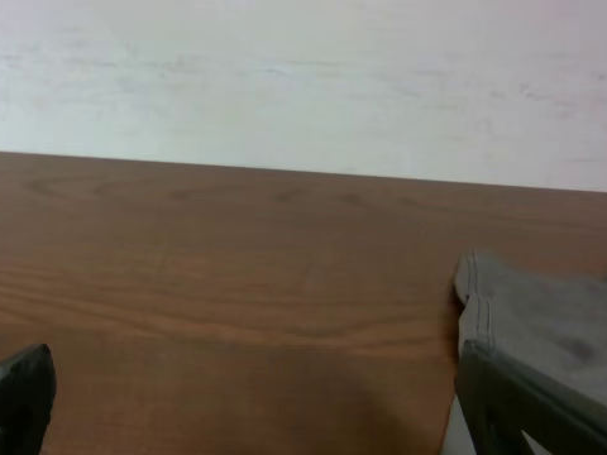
The side of the gripper that the gray cloth located at <574, 324> is on is the right.
The along-axis distance from the fingertips to the gray cloth located at <574, 324> works out to 21.3cm.
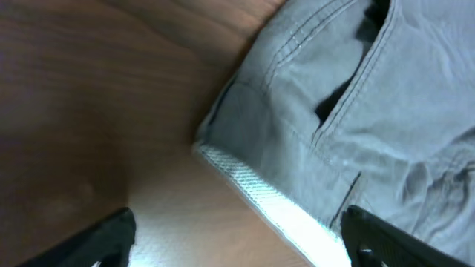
The side of the gripper that the gray cloth located at <342, 114> is on is the right.
The along-axis distance from the fingertips to the gray cloth located at <342, 114> works out to 7.0cm.
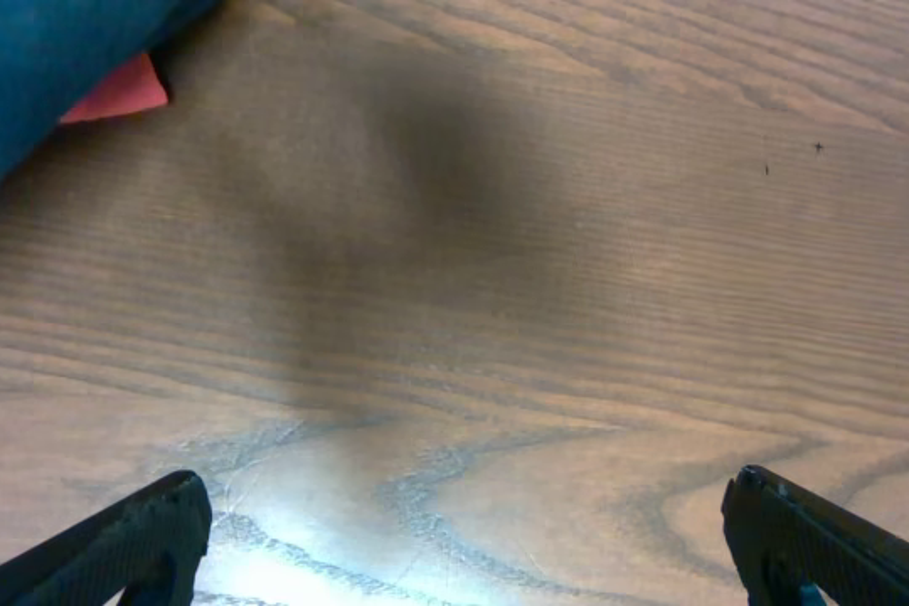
The side of the gripper that the navy garment located at <21, 53> is on is the left.
The along-axis distance from the fingertips to the navy garment located at <21, 53> works out to 9.2cm.
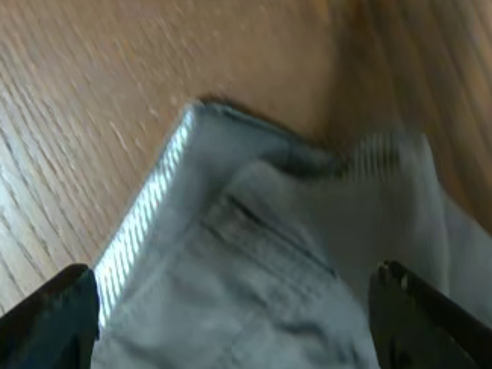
The side of the gripper that the gray cloth located at <264, 227> is on is the right.
The along-axis distance from the fingertips to the gray cloth located at <264, 227> works out to 7.2cm.
